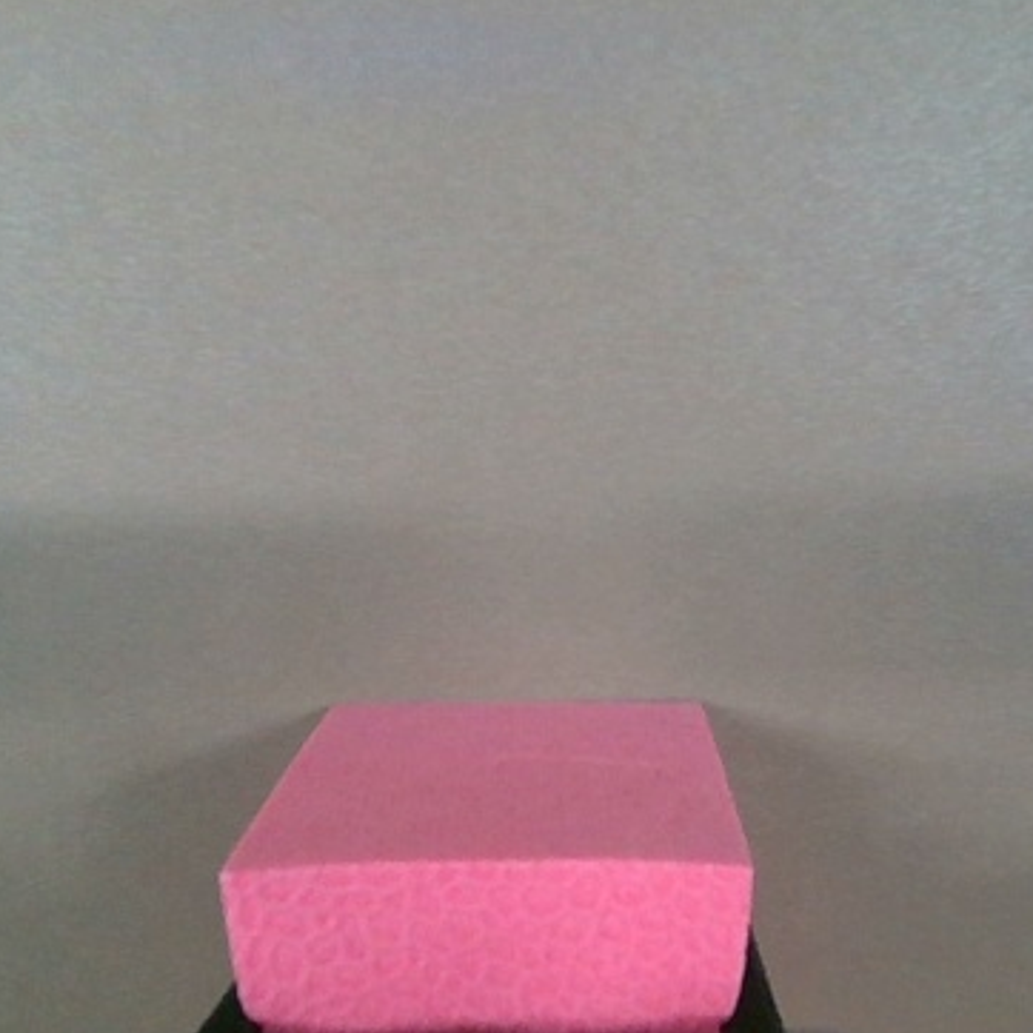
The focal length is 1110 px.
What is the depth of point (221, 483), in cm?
17.2
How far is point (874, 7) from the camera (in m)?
0.16
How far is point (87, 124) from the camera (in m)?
0.16
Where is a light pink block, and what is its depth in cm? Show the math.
Position in the image: (523, 866)
Edges: (223, 872), (748, 866)
Apparent span = √((748 − 223)² + (872 − 866)²) = 525 px
True span ≈ 5.6 cm
Depth = focal length × true span / apparent span = 1110 × 5.6 / 525 = 11.8 cm
